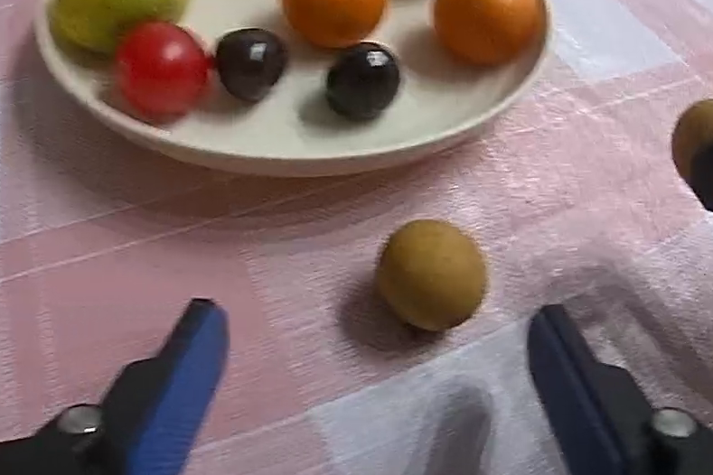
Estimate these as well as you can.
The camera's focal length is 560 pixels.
Hey, how would you shift the small brown fruit at (431, 274) so it ends up where the cream plate at (450, 101) is? Use the camera's left/right, up/down and forward/back.
Right by 0.5 inches, up by 1.9 inches, forward by 2.7 inches
Is the width of the small brown fruit at (431, 274) greater than 1.6 inches?
No
